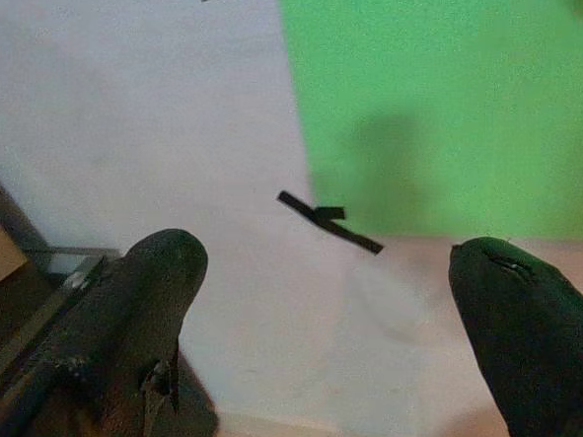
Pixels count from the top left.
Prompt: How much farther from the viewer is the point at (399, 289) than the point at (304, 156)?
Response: 3.3 in

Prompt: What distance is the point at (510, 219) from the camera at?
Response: 14.3 in

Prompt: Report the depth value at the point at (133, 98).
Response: 15.1 in

